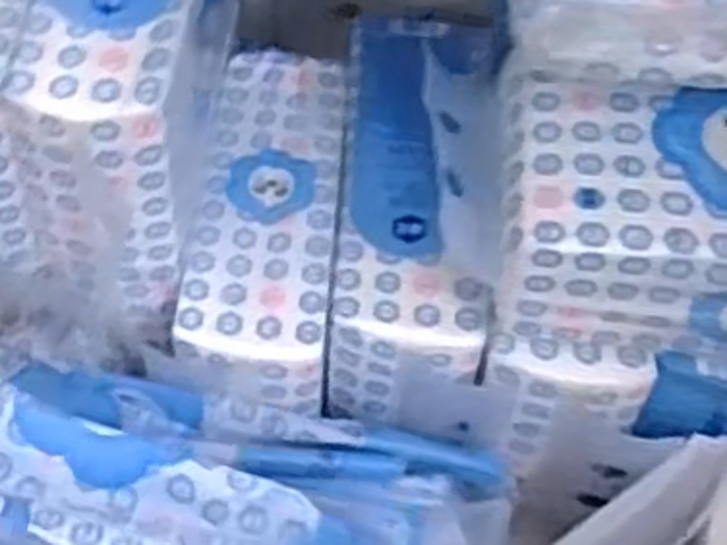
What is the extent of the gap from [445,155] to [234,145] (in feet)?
0.508

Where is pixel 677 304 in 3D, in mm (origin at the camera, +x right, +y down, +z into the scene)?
(156, 14, 619)

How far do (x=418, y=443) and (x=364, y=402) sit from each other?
0.051 meters

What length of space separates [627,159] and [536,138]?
46 millimetres

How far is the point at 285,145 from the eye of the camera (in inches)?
28.57

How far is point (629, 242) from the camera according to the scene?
1.932 ft

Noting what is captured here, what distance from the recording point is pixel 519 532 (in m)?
0.771

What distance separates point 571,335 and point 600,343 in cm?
1.7

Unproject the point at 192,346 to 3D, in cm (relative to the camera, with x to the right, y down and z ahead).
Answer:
(-10.0, 4.3, 64.6)

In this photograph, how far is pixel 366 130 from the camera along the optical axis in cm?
73.5

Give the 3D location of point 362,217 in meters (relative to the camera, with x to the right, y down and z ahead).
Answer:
(-0.003, -0.035, 0.702)

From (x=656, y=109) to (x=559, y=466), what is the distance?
25.1cm

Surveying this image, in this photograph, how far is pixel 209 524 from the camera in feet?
1.793

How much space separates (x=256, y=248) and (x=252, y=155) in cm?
7.4

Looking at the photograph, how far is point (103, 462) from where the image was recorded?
0.552 meters

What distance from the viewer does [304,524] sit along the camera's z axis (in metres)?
0.545

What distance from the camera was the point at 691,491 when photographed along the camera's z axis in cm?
67.5

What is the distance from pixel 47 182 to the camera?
585 millimetres
